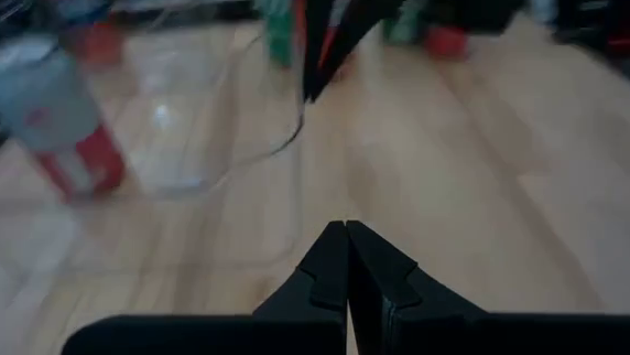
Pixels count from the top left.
Straight-line distance, the surface at x=606, y=109 to the surface at x=151, y=78? Roughly is fine. Say it as you would aloud.
Answer:
fifty-four centimetres
The surface at x=606, y=109 — depth? Roughly is fine. Say it as you would aloud.
Answer:
thirty-seven centimetres
How far does the surface at x=458, y=280 sit from the surface at x=23, y=235? Roughly is fine. Say it as you would aloud.
Answer:
thirty-four centimetres
How far off is the surface at x=458, y=280 from whoever took this picture? Roughly is fine. Say it as you would aloud.
Answer:
twenty-four centimetres
Do you think the surface at x=23, y=235 or the surface at x=151, y=78 is closer to the camera?
Answer:
the surface at x=23, y=235
Has the surface at x=3, y=58 got more than 40 centimetres of space between it and the camera?
Answer:
no
please estimate depth for the surface at x=568, y=165
Roughly is fine. Say it as you would aloud.
Answer:
thirty-two centimetres
What's the depth of the surface at x=15, y=286 in this frame? Roughly is fine. Say it as you would aloud.
Answer:
twenty-five centimetres
